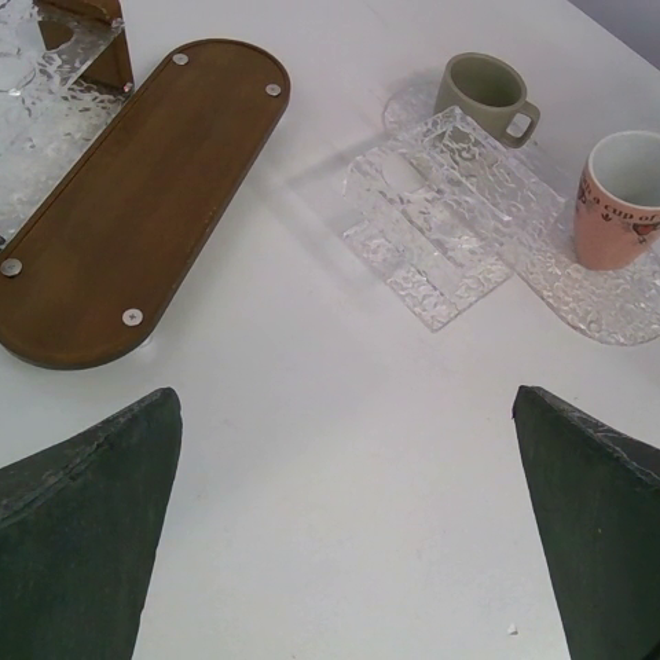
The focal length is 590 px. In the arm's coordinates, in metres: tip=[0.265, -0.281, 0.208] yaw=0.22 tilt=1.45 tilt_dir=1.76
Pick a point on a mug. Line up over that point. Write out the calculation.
Mug: pixel (637, 184)
Spot straight below the gripper: (286, 560)
Error right in the picture ≈ 0.223 m
Error up in the picture ≈ 0.237 m
Picture right, in the arm's axes = (cos(yaw), sin(yaw)) = (cos(0.22), sin(0.22)) = (0.976, 0.218)
Picture up, in the arm's axes = (-sin(yaw), cos(yaw)) = (-0.218, 0.976)
Move = error right × picture right + error up × picture up = 0.223 × (0.976, 0.218) + 0.237 × (-0.218, 0.976) = (0.166, 0.280) m
Target = tip + move = (0.265, -0.281) + (0.166, 0.280) = (0.431, -0.001) m
Distance to move = √(0.166² + 0.280²) = 0.326 m
Lined up to begin with (within 0.02 m)? 0.326 ≥ 0.02, so no
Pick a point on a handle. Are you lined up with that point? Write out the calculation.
Handle: pixel (528, 109)
Spot straight below the gripper: (286, 560)
Error right in the picture ≈ 0.166 m
Error up in the picture ≈ 0.327 m
Picture right, in the arm's axes = (cos(yaw), sin(yaw)) = (cos(0.22), sin(0.22)) = (0.976, 0.218)
Picture up, in the arm's axes = (-sin(yaw), cos(yaw)) = (-0.218, 0.976)
Move = error right × picture right + error up × picture up = 0.166 × (0.976, 0.218) + 0.327 × (-0.218, 0.976) = (0.091, 0.355) m
Target = tip + move = (0.265, -0.281) + (0.091, 0.355) = (0.356, 0.074) m
Distance to move = √(0.091² + 0.355²) = 0.366 m
Lined up (within 0.02 m)? 0.366 ≥ 0.02, so no
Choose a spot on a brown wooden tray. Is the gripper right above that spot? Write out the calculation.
Brown wooden tray: pixel (87, 274)
Spot straight below the gripper: (286, 560)
Error right in the picture ≈ -0.129 m
Error up in the picture ≈ 0.152 m
Picture right, in the arm's axes = (cos(yaw), sin(yaw)) = (cos(0.22), sin(0.22)) = (0.976, 0.218)
Picture up, in the arm's axes = (-sin(yaw), cos(yaw)) = (-0.218, 0.976)
Move = error right × picture right + error up × picture up = -0.129 × (0.976, 0.218) + 0.152 × (-0.218, 0.976) = (-0.159, 0.120) m
Target = tip + move = (0.265, -0.281) + (-0.159, 0.120) = (0.106, -0.161) m
Distance to move = √((-0.159)² + 0.120²) = 0.199 m
Lined up (within 0.02 m)? 0.199 ≥ 0.02, so no
